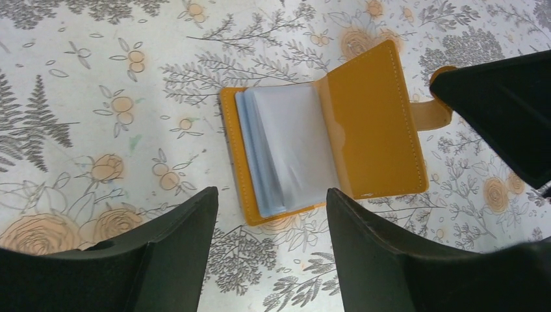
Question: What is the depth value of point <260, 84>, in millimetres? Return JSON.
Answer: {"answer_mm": 226}

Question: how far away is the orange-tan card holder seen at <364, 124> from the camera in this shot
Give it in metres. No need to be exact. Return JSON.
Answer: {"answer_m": 0.20}

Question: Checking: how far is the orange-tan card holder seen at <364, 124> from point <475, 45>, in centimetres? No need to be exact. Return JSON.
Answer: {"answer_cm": 25}

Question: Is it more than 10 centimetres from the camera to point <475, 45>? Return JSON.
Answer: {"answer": true}

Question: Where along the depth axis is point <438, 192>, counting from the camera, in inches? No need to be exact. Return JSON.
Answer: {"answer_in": 11}

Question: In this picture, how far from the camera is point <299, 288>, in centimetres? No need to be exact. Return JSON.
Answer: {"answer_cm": 21}

